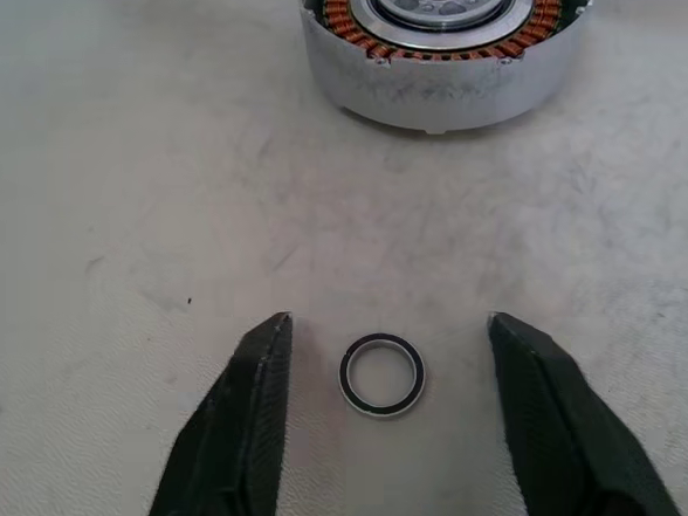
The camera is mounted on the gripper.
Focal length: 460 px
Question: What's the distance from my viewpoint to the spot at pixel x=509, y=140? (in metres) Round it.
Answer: Looks like 0.14 metres.

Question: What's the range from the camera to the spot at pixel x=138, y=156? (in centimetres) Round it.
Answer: Around 15 centimetres.

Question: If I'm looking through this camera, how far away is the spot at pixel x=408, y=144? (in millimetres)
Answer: The depth is 146 millimetres.

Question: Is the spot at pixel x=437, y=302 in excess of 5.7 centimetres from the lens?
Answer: Yes.

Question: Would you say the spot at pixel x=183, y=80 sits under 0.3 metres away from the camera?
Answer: Yes.

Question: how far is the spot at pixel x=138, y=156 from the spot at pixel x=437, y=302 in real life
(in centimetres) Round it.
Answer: 11 centimetres or so.

